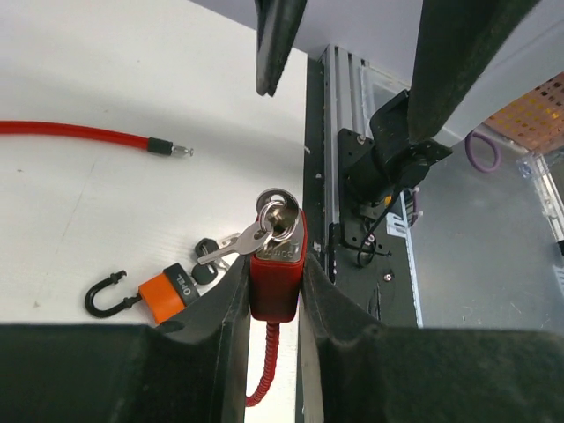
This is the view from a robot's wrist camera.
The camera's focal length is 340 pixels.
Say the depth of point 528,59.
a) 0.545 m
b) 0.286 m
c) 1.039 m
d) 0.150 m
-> b)
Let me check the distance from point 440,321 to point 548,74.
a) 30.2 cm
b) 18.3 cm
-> a)
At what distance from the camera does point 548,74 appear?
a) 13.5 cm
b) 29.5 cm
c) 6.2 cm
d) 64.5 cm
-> b)
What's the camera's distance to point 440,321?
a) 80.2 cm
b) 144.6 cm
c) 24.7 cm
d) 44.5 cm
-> d)
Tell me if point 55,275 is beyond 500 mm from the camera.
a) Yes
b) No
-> b)
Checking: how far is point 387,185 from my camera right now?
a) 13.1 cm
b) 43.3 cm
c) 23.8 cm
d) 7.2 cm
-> b)
